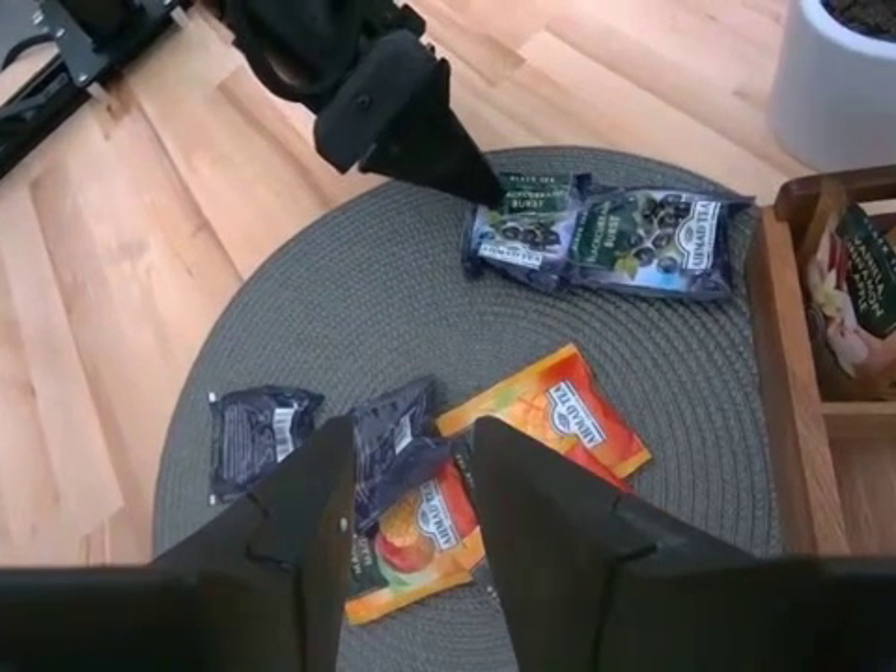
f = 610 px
Which side of the photo is the dark sachet at (264, 417) not on, left or right?
right

If the dark sachet at (264, 417) were moved farther out on its current side of the gripper, which way would it go in the image, left or right?
left

